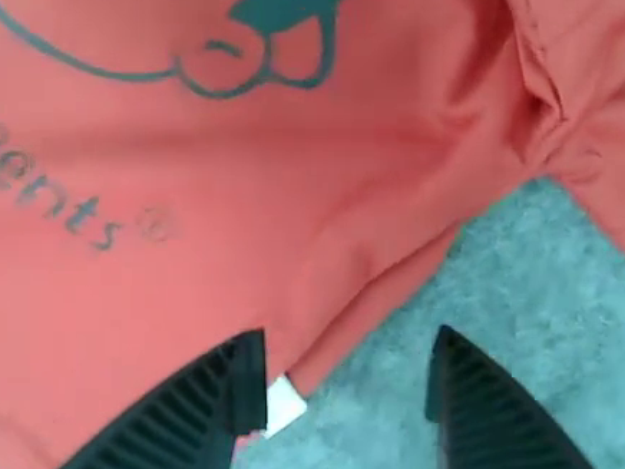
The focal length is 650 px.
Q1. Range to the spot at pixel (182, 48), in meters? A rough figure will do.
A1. Close to 0.19 meters.

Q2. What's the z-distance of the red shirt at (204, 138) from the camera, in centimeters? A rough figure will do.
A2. 19 centimeters or so.

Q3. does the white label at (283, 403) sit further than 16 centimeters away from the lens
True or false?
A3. true

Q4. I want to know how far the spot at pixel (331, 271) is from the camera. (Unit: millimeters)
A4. It's roughly 197 millimeters from the lens.

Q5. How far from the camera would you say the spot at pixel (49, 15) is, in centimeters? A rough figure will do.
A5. I'd estimate 19 centimeters.

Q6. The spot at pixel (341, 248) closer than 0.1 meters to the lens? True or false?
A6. false

